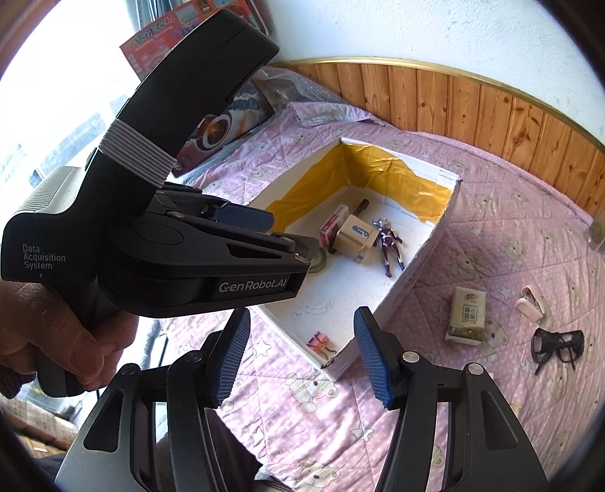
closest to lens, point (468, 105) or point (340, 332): Point (340, 332).
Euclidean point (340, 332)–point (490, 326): 23 centimetres.
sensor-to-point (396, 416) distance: 21 centimetres.
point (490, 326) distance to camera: 24 centimetres.
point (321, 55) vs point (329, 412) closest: Point (329, 412).
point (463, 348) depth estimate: 23 centimetres.
